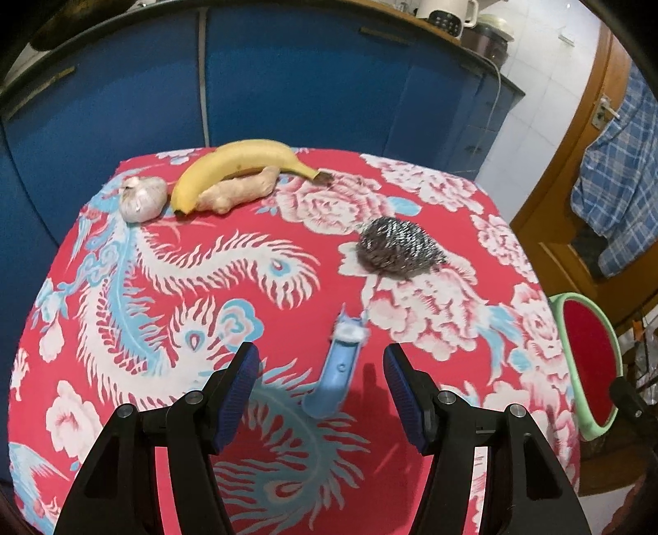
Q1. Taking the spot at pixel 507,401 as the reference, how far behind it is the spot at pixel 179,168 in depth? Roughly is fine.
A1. 4 inches.

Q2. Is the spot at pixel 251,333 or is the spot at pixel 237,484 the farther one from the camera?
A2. The spot at pixel 251,333.

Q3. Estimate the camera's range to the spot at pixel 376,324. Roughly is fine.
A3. 7 inches.

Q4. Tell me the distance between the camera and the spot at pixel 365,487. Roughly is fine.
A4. 4 inches.

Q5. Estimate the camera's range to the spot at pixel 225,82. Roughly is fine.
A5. 12 inches.

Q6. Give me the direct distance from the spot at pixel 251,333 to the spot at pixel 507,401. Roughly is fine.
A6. 8 inches.

